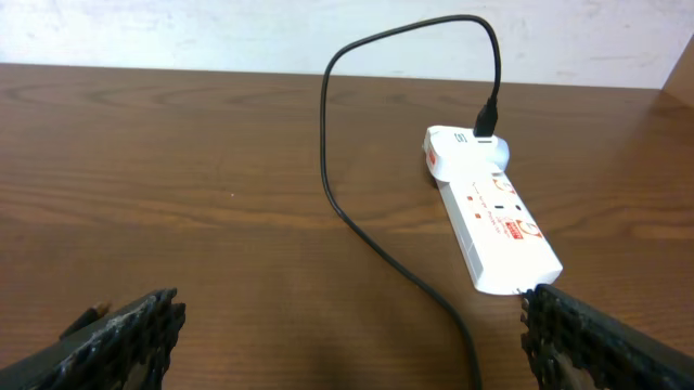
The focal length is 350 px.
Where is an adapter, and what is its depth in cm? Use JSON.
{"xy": [512, 260], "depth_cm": 23.9}
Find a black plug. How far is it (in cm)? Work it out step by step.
Position in the image: (488, 115)
Opposite edges: (481, 137), (493, 97)
Apparent size = √((493 − 481)² + (137 − 97)²) = 42 px
Actual size ≈ 3.5 cm
Distance = focal length × actual size ÷ apparent size = 350 × 3.5 ÷ 42 = 29.2 cm
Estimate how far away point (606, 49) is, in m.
0.545
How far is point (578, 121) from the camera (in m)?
0.474
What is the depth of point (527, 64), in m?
0.558
